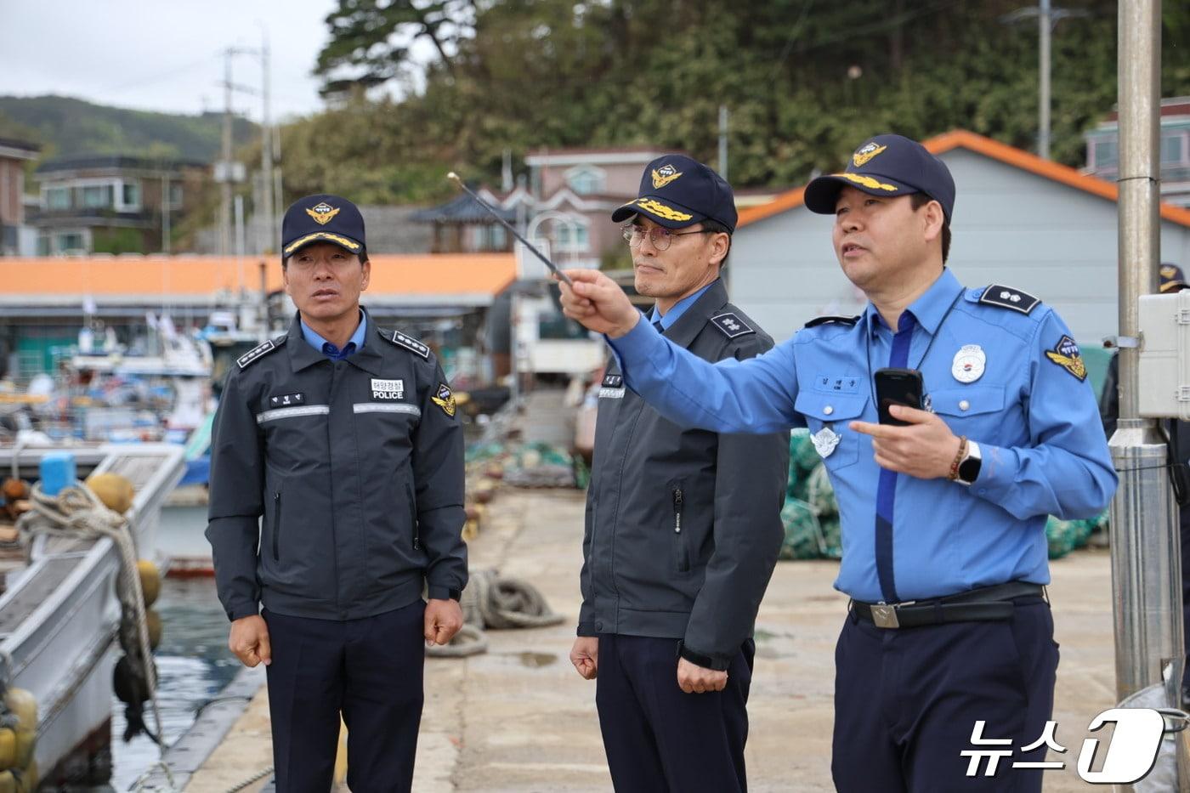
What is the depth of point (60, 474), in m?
8.461
